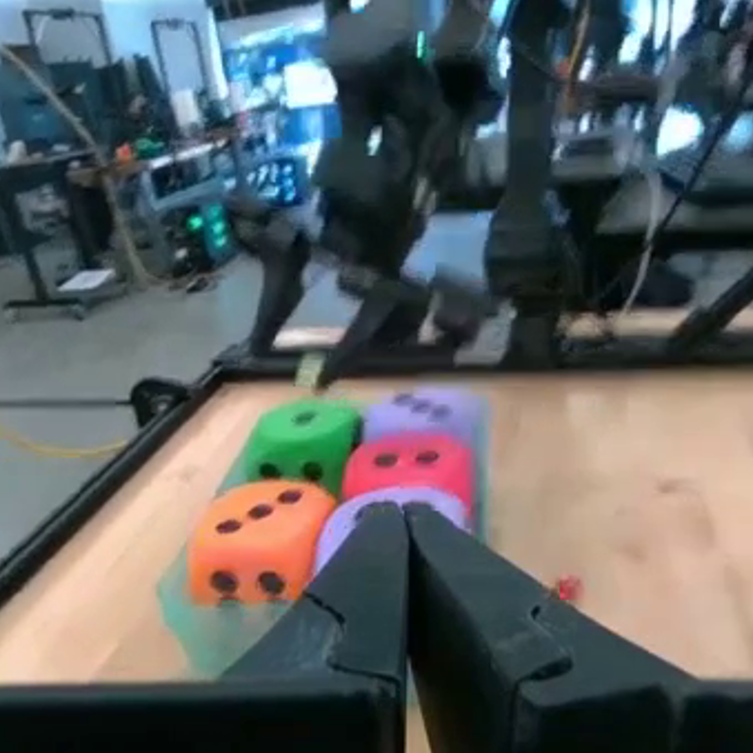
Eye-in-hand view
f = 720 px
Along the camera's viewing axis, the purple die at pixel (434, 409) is 53.3cm out.
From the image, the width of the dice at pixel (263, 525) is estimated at 7.3cm.
